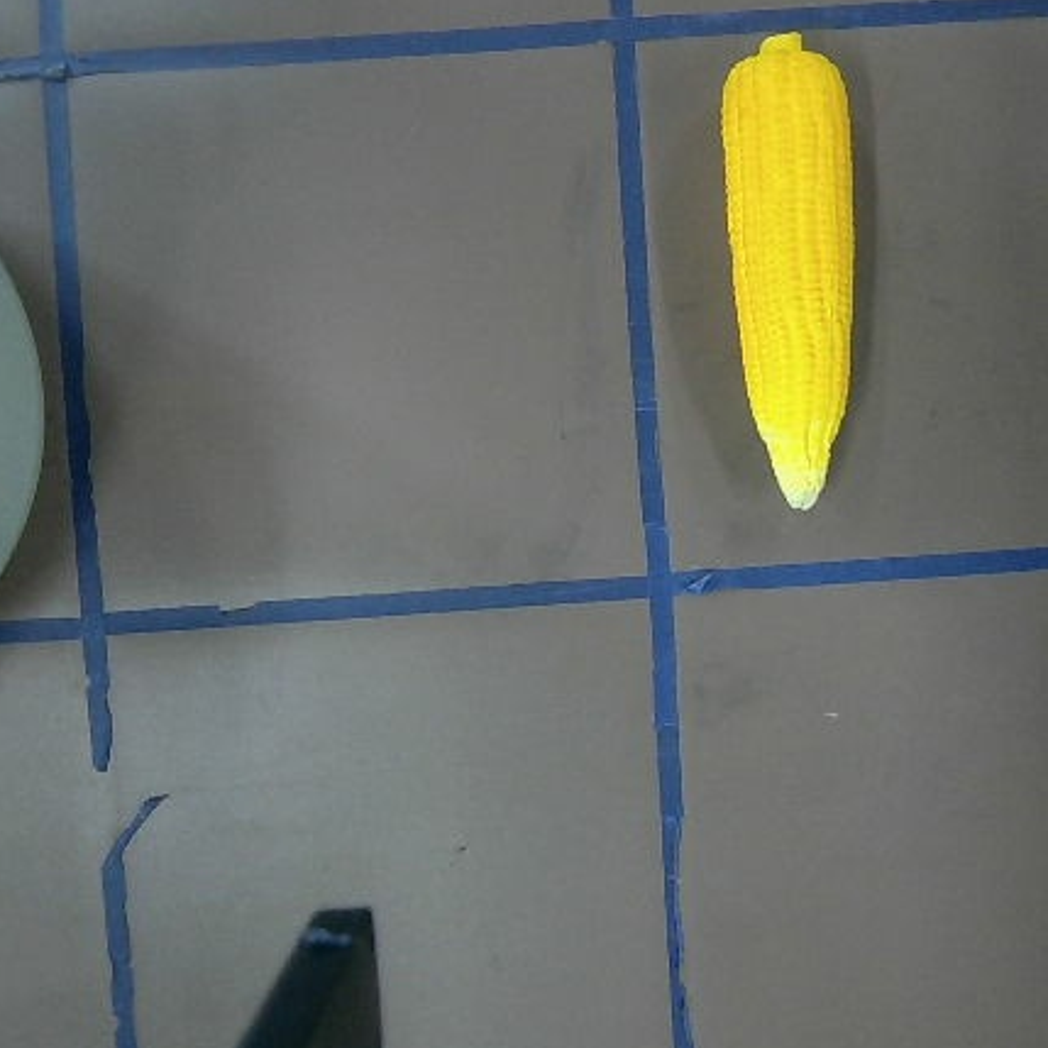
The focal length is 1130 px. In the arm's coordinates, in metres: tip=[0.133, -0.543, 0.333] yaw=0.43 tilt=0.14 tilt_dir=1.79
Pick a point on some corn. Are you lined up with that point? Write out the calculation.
Corn: at (785, 101)
Spot straight below the gripper: (645, 676)
Offset right in the image ~ 0.059 m
Offset up in the image ~ 0.228 m
Image right, in the arm's axes = (cos(yaw), sin(yaw)) = (cos(0.43), sin(0.43)) = (0.909, 0.417)
Image up, in the arm's axes = (-sin(yaw), cos(yaw)) = (-0.417, 0.909)
Move = offset right * image right + offset up * image up = 0.059 * (0.909, 0.417) + 0.228 * (-0.417, 0.909) = (-0.041, 0.232) m
Target = tip + move = (0.133, -0.543) + (-0.041, 0.232) = (0.092, -0.311) m
Distance to move = sqrt((-0.041)**2 + 0.232**2) = 0.236 m
Lined up (within 0.02 m)? 0.236 >= 0.02, so no
